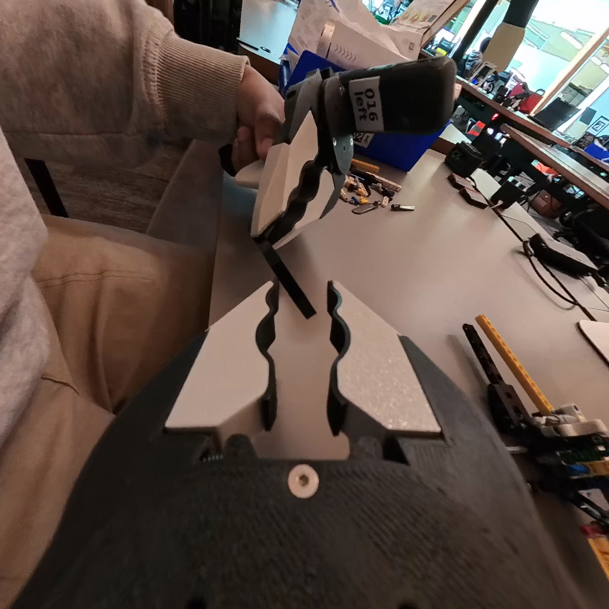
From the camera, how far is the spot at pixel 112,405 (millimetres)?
208mm
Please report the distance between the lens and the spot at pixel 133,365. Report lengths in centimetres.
21.4cm
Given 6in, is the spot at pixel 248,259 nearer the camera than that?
no
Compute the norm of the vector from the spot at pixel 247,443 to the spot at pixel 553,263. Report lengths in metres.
0.701m
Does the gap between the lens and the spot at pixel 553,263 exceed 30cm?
yes
